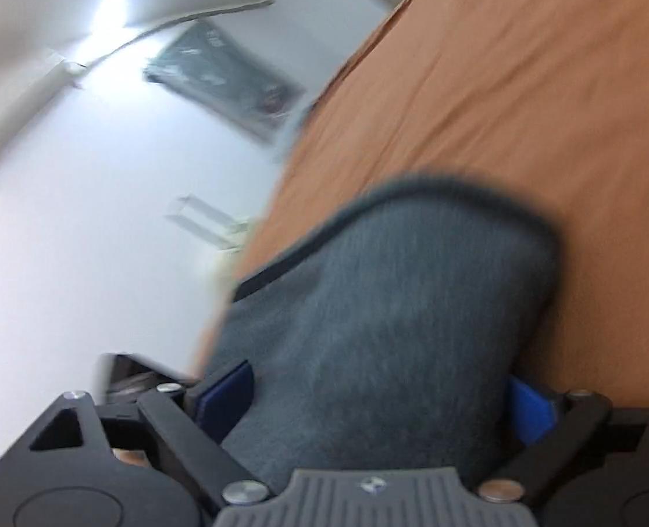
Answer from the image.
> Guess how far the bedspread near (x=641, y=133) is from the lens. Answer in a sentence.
It's roughly 0.14 m from the lens.
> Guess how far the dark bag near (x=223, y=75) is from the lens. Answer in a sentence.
It's roughly 2.96 m from the lens.
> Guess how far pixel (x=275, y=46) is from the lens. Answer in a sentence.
It's roughly 3.42 m from the lens.
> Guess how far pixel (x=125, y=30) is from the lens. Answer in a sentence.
It's roughly 2.68 m from the lens.
